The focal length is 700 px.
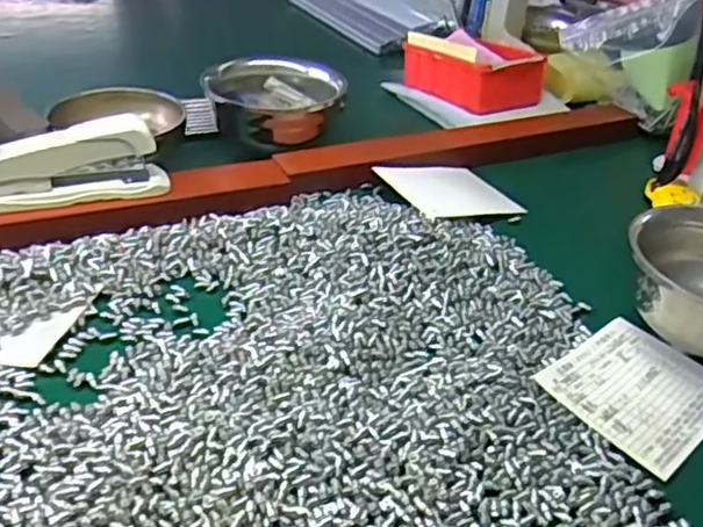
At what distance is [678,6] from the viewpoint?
0.669m

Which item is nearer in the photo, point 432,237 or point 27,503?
point 27,503

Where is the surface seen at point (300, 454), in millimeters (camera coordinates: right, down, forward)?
(-26, 97, 356)

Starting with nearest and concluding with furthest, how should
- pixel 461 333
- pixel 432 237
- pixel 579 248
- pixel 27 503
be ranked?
pixel 27 503, pixel 461 333, pixel 432 237, pixel 579 248

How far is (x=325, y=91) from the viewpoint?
0.651 m

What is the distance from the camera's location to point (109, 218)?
1.730 feet

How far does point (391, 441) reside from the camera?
366 mm

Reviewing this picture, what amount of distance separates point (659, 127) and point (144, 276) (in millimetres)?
549

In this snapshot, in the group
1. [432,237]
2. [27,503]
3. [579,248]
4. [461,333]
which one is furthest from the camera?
[579,248]

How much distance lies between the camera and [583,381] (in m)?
0.414

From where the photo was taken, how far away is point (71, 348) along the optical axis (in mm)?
422

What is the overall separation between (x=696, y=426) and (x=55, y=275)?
40.6 cm

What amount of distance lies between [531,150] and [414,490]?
0.457 meters

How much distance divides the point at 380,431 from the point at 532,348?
0.406 ft

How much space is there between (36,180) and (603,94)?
582 mm

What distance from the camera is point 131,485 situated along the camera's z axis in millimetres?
333

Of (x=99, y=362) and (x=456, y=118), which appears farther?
(x=456, y=118)

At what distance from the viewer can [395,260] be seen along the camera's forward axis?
485mm

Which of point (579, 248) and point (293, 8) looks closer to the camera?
point (579, 248)

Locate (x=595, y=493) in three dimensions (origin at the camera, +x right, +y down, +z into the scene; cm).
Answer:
(12.4, 11.7, 34.8)

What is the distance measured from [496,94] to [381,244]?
283 mm

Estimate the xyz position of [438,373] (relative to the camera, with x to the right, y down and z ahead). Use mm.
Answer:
(52, 66, 416)

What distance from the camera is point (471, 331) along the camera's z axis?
1.480 feet
